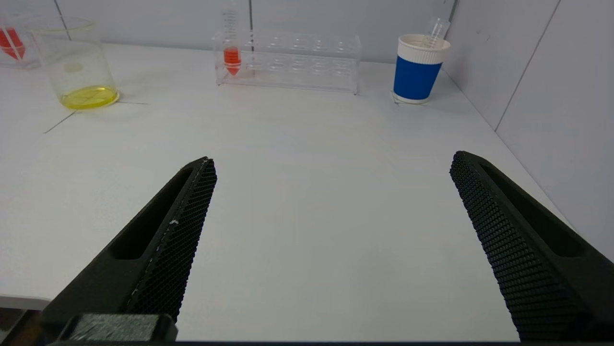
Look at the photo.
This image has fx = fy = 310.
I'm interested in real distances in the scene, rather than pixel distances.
Straight-line distance, the point at (x=274, y=242) to the point at (x=55, y=193): 8.8 inches.
The camera sees the point at (x=275, y=333) at a depth of 8.2 inches.
The distance from the camera to the point at (x=274, y=242) is 10.6 inches.
Of the point at (x=327, y=325) and the point at (x=227, y=108), the one nearer the lens is the point at (x=327, y=325).
The depth of the point at (x=299, y=240) is 10.8 inches.
Measured from the camera, the farther of the point at (x=348, y=66) and the point at (x=55, y=193) is the point at (x=348, y=66).
The distance separating the point at (x=327, y=325) and the point at (x=275, y=333) is roughly 1.4 inches.
